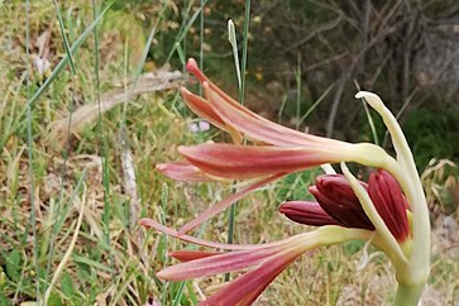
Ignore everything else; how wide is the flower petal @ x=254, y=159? 1.4 cm.
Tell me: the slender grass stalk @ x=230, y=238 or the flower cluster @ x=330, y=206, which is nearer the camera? The flower cluster.
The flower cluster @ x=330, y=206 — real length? 13.8 cm.
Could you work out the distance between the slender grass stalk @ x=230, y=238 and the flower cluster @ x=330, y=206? 18.6 cm.
